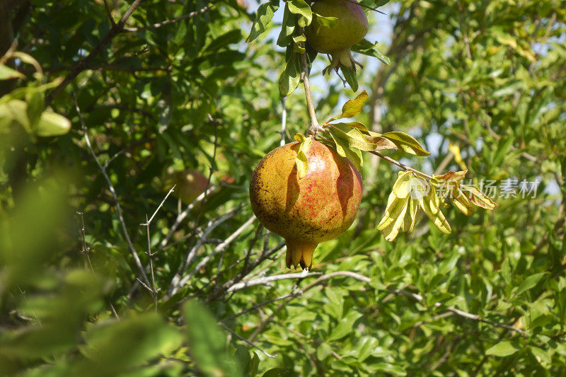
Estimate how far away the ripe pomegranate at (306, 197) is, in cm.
114.1
